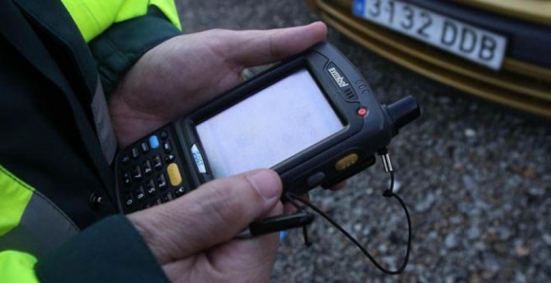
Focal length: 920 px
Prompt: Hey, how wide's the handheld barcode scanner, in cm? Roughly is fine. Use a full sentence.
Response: The width of the handheld barcode scanner is 10cm.

